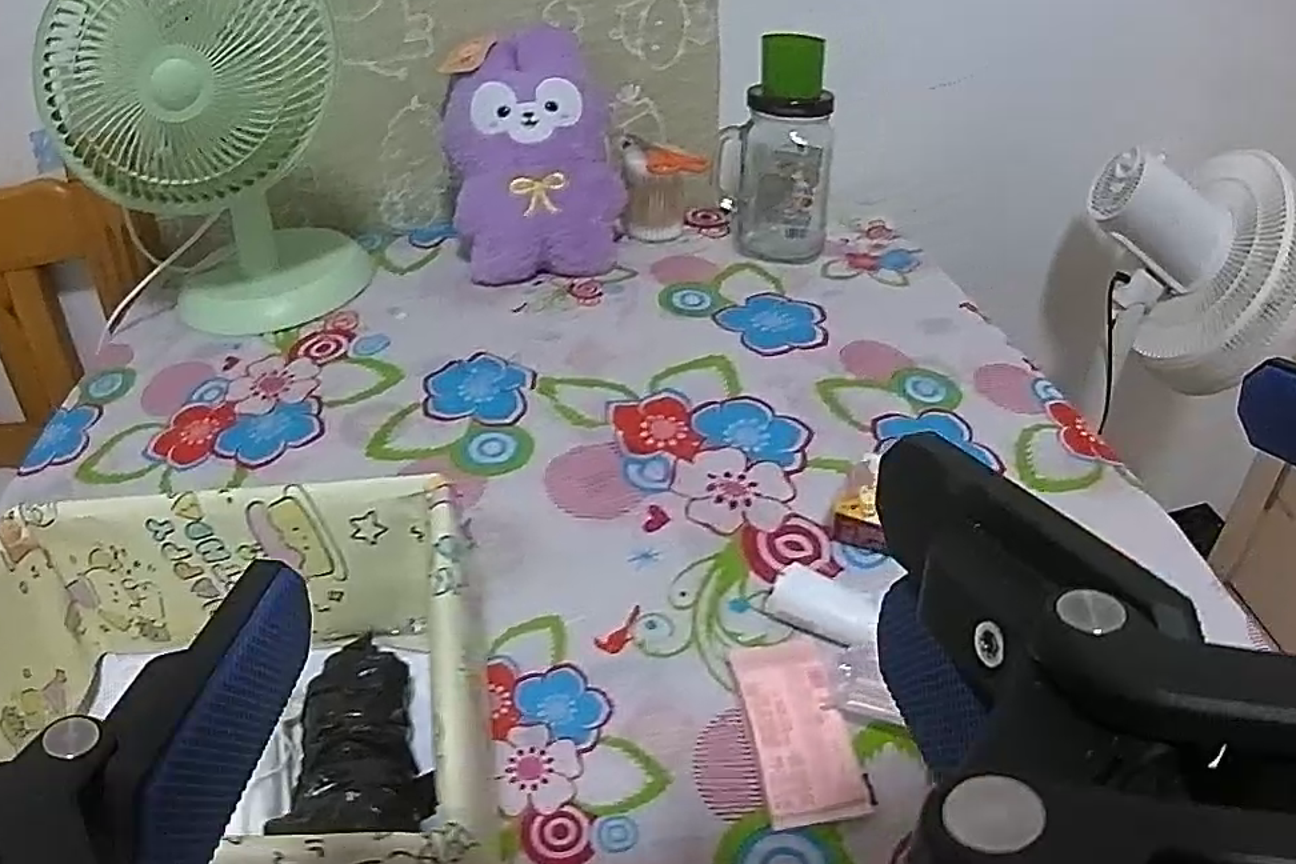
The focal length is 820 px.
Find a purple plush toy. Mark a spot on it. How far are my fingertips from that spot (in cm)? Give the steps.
Where the fingertips would meet: pixel (586, 563), depth ~ 13.1 cm
Purple plush toy: pixel (539, 203), depth ~ 64.2 cm
Forward = object depth - fingertip depth = 64.2 - 13.1 = 51.1 cm
Right of the fingertips ~ -3.8 cm
Down from the fingertips ~ -15.0 cm
Total distance = sqrt(forward**2 + right**2 + down**2) = sqrt(51.1**2 + (-3.8)**2 + (-15.0)**2) = 53.4 cm
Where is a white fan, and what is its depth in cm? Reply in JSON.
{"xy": [1228, 244], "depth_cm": 67.1}
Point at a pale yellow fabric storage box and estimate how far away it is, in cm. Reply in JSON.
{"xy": [72, 582], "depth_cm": 29.7}
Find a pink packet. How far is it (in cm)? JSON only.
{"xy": [814, 780], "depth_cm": 27.7}
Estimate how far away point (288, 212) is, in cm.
75.9
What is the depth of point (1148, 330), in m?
0.759
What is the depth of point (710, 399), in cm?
51.5
